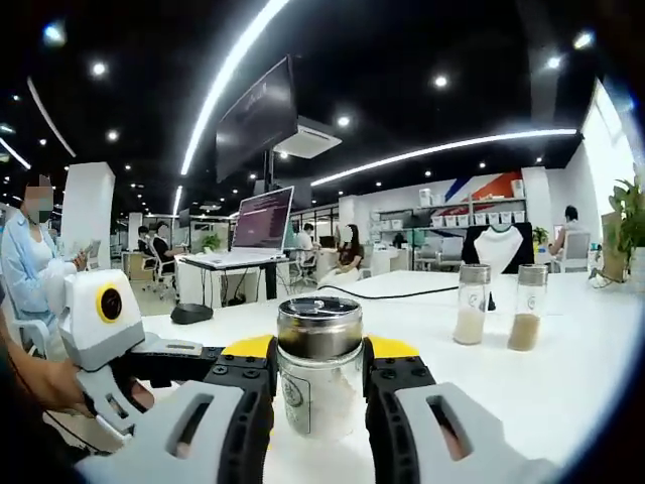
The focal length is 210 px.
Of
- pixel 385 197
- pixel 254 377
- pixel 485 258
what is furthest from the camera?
pixel 385 197

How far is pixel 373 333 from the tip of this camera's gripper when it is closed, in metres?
0.251

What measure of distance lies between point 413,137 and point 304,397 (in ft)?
13.829

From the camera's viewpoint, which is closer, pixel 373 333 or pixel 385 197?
pixel 373 333

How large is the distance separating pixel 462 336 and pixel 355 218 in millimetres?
5623

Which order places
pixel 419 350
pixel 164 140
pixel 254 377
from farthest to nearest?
pixel 164 140 → pixel 419 350 → pixel 254 377

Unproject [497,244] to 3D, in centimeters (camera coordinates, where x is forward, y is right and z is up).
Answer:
(82.9, 92.2, -1.4)

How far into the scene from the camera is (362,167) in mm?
4252

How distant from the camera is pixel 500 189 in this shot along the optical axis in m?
3.416

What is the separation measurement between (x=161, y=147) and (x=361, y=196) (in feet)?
16.678

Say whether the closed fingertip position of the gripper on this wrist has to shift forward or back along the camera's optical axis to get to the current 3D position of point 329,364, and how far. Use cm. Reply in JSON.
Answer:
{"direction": "back", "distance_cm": 4.2}

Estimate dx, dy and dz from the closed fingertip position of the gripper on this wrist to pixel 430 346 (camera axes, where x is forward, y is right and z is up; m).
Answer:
(0.136, 0.155, -0.103)

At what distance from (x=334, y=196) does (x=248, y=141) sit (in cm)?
529.5

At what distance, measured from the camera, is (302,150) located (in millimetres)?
3349

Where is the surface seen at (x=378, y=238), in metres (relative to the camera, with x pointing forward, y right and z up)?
(5.428, 1.503, 0.090)

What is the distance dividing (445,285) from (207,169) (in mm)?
5151

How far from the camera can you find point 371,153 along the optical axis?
4141mm

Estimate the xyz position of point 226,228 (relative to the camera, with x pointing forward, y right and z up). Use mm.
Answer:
(5545, -2648, 379)

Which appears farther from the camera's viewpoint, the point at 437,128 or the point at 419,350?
the point at 437,128

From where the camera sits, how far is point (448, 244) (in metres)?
3.757

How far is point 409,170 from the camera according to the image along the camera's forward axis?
4.933m

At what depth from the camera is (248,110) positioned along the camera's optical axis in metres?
0.703

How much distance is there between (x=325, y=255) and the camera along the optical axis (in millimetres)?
4002

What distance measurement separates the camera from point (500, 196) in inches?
132.15

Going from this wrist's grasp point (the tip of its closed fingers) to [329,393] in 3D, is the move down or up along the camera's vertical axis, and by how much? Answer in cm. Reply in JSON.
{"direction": "down", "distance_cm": 1.8}

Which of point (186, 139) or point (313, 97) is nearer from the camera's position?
point (313, 97)

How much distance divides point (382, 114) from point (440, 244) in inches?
109.18
